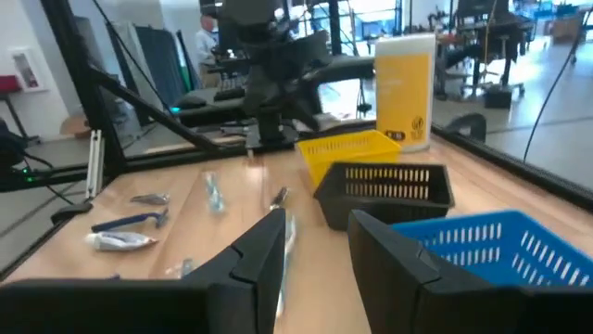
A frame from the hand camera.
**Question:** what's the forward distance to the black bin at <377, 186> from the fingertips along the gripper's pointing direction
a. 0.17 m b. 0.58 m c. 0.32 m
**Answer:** c. 0.32 m

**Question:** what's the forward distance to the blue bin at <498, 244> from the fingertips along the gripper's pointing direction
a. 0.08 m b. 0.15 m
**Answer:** b. 0.15 m

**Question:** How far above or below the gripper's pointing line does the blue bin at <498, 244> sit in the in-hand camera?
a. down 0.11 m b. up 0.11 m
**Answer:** a. down 0.11 m

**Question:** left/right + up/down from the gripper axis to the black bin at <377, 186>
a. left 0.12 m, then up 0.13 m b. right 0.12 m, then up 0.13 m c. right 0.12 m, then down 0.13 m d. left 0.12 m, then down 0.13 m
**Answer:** c. right 0.12 m, then down 0.13 m

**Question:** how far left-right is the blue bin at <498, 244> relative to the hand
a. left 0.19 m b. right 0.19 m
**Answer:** b. right 0.19 m

